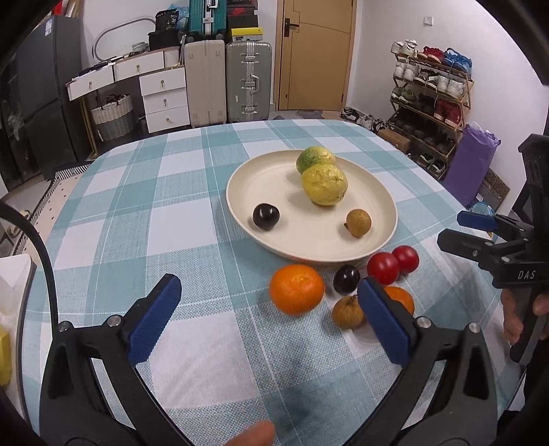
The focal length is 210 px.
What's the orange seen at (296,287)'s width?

4.0 cm

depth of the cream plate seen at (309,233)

21.6 cm

